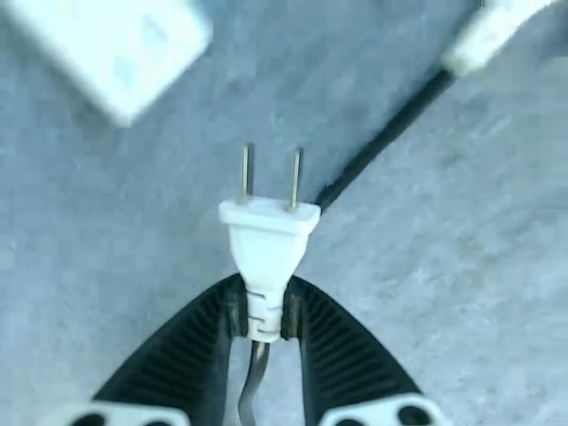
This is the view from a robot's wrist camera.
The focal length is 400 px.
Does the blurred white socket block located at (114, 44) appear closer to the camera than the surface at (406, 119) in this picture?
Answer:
Yes
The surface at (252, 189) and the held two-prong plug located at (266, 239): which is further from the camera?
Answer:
The surface at (252, 189)
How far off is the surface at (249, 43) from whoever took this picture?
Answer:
4.5 inches
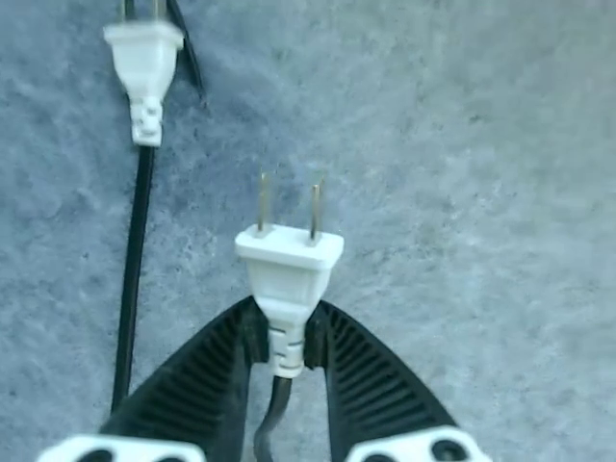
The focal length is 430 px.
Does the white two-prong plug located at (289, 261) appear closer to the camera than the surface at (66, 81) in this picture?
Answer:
Yes
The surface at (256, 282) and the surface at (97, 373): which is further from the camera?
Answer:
The surface at (97, 373)
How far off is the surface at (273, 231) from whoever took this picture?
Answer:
4.4 inches
